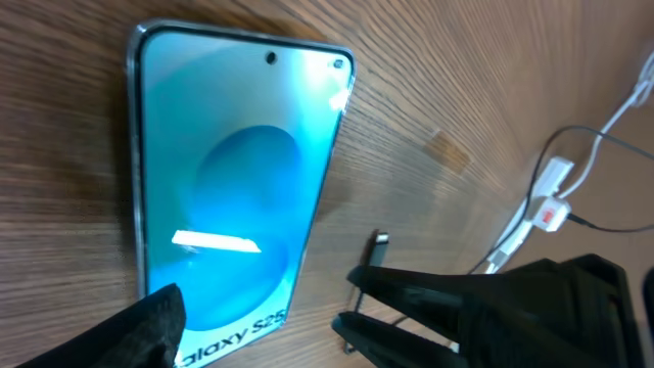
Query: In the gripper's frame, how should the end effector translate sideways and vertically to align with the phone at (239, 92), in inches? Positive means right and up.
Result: [-0.9, 2.1]
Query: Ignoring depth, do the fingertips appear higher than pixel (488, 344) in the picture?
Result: Yes.
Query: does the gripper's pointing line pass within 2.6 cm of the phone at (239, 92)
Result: No.
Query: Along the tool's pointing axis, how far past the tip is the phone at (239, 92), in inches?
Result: 1.0
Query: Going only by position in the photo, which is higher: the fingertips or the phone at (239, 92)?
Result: The phone at (239, 92).
